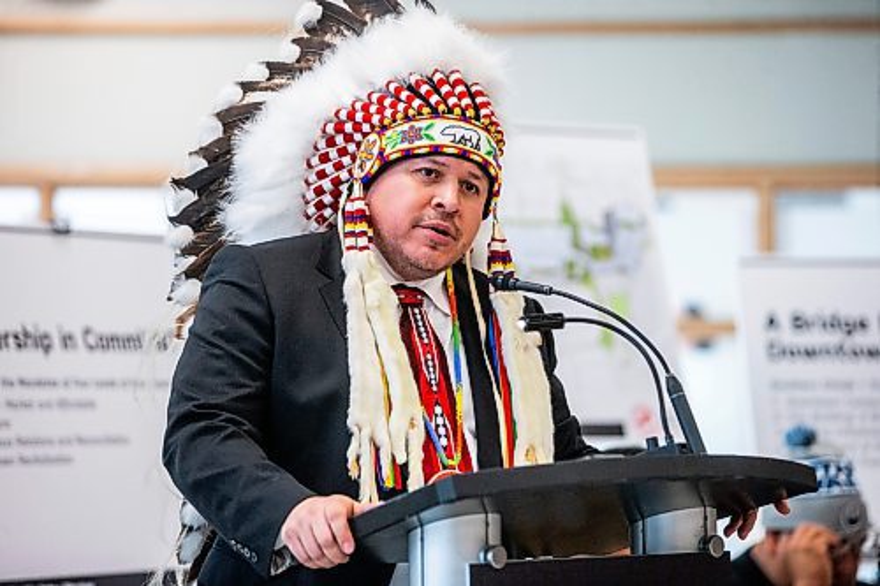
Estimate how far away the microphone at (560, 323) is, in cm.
392.4
